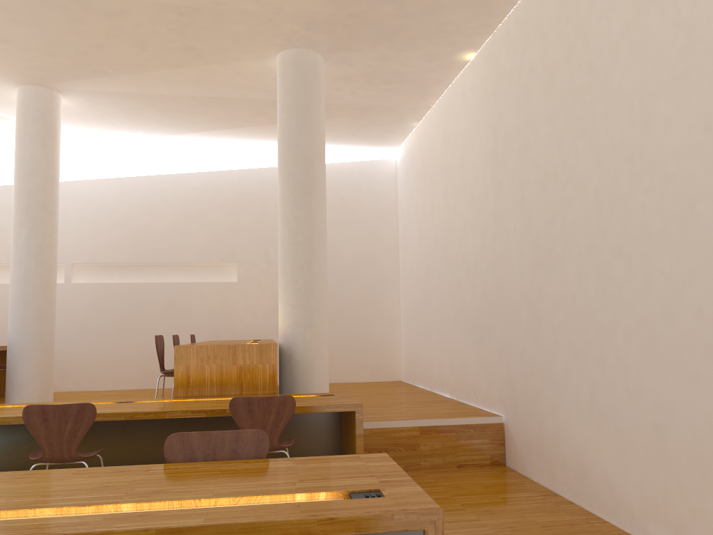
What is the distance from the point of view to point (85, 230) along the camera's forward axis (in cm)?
809

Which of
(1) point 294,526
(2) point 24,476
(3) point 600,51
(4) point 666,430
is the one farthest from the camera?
(3) point 600,51

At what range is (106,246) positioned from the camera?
26.6ft

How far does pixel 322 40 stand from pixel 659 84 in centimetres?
308

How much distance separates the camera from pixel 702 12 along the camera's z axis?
265 centimetres

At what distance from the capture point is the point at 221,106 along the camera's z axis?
6.91 meters

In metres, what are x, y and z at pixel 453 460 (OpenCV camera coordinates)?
(0.75, 1.49, 4.77)

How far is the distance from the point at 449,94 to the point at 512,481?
3805mm

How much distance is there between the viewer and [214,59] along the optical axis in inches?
223

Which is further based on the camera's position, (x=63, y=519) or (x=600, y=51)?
(x=600, y=51)

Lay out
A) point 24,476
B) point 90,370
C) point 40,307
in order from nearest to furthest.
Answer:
point 24,476, point 40,307, point 90,370

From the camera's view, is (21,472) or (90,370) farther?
(90,370)

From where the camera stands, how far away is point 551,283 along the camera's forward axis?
4064 mm

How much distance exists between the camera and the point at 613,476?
11.0ft

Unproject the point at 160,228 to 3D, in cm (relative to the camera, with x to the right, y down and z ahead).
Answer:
(-261, -52, 823)

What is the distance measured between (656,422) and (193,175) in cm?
681

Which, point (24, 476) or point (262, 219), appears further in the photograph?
point (262, 219)

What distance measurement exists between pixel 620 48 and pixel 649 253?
1.11 meters

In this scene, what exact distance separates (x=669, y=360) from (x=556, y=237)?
50.5 inches

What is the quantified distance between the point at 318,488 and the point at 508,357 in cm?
323

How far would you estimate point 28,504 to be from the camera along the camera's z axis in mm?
1709

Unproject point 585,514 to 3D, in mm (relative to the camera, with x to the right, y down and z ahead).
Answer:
(1304, 1407, 3519)

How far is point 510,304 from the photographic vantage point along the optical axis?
4733 millimetres
